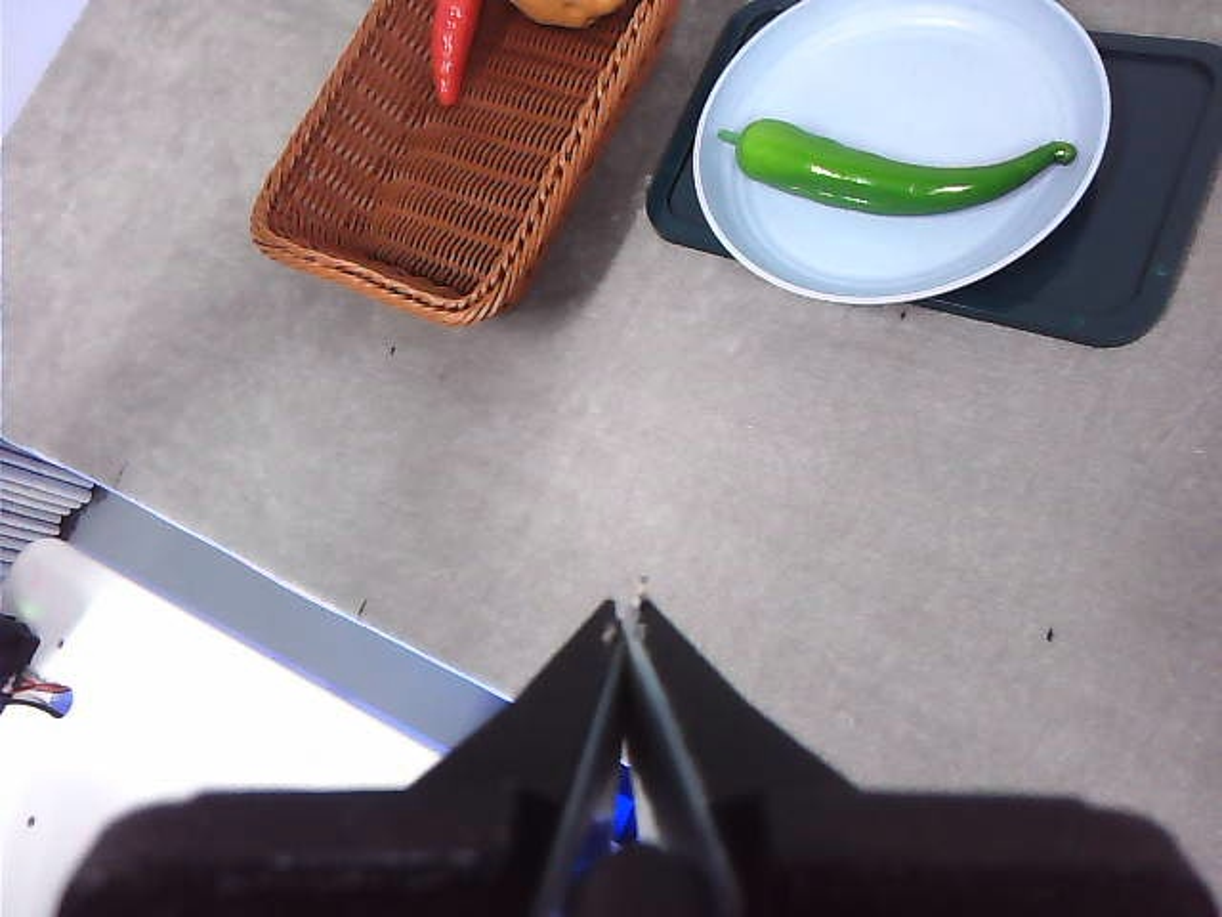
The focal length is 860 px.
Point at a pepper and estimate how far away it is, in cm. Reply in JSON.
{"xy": [804, 163], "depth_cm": 44.0}
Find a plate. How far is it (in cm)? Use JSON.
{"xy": [913, 81], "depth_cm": 46.5}
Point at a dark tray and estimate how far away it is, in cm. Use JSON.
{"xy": [1096, 285], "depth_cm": 40.6}
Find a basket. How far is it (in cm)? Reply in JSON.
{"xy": [413, 201], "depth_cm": 55.2}
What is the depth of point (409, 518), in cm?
49.4
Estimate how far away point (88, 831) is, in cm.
50.0
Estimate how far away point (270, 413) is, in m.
0.551
